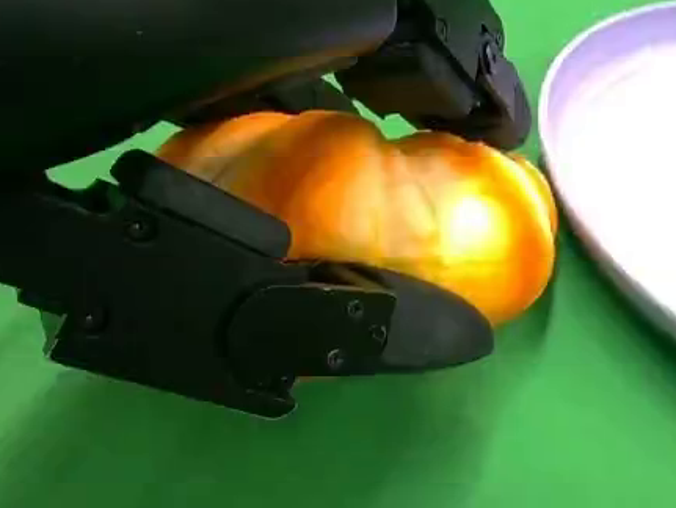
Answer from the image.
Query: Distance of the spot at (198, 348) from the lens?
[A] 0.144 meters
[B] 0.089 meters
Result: B
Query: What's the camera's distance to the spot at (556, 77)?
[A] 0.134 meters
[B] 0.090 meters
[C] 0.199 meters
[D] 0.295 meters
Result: C
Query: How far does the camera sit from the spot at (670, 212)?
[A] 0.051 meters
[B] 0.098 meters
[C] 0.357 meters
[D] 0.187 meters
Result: D
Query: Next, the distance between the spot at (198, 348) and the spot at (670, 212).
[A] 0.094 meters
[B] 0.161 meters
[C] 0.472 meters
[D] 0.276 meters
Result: B
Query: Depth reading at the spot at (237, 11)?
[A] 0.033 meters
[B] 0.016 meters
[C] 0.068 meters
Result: C
